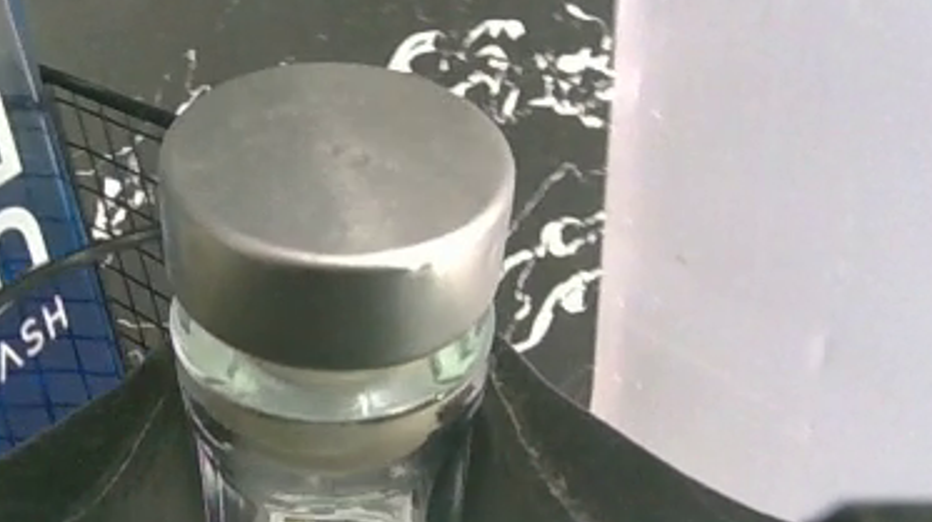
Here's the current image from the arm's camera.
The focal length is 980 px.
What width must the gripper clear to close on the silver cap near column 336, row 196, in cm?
3.2 centimeters
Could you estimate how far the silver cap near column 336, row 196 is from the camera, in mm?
91 millimeters
